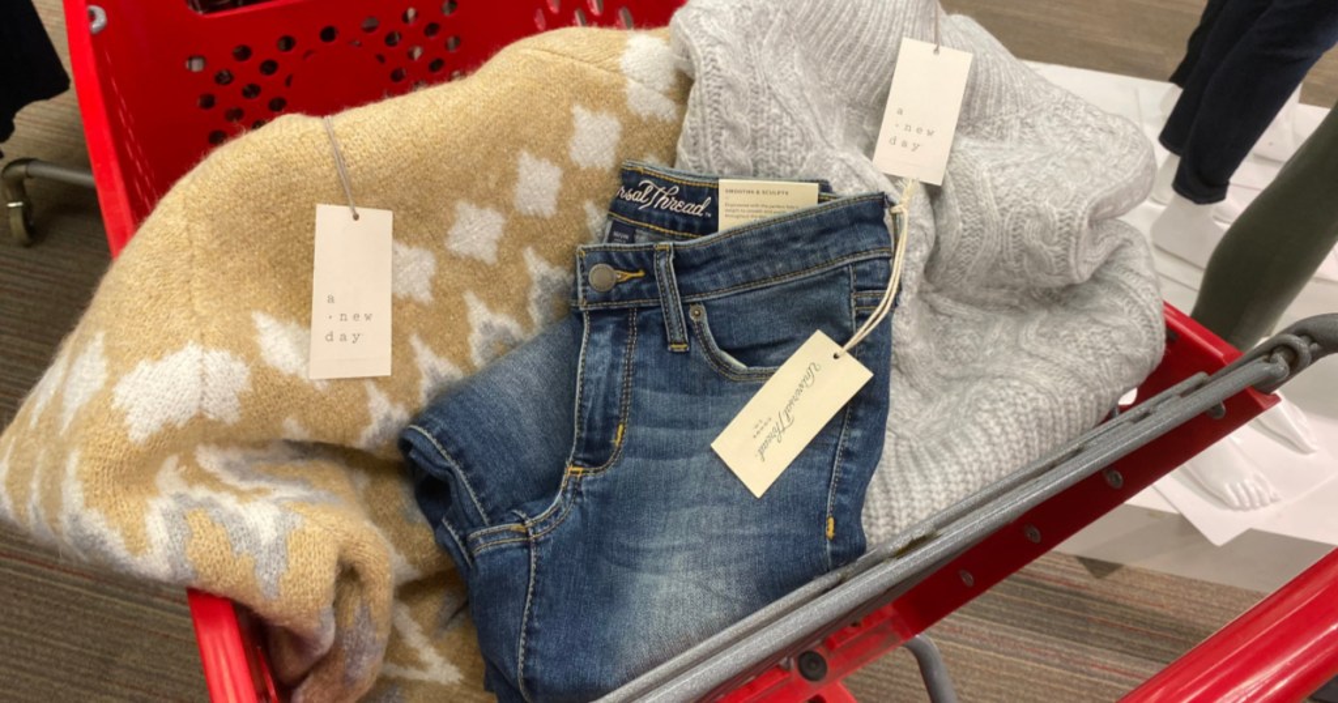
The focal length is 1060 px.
The offset in depth of the jeans waistband @ column 733, row 255 relative to pixel column 171, row 396 is 4.5 inches.
A string stretched from the belt loop @ column 670, row 298 to the denim jeans @ column 636, row 438 would measure 3.0 inches.
The image puts the denim jeans @ column 636, row 438 at a depth of 21.7 inches.
The estimated depth of the cream paper tag @ column 350, row 293 from the camera is 20.3 inches.
Seen from the camera, the tag string @ column 895, row 273 lies at a depth of 21.6 inches.
From where the picture was taken, the belt loop @ column 670, row 298 is about 22.1 inches away.
The range from the camera to pixel column 329, row 188 is 19.9 inches.
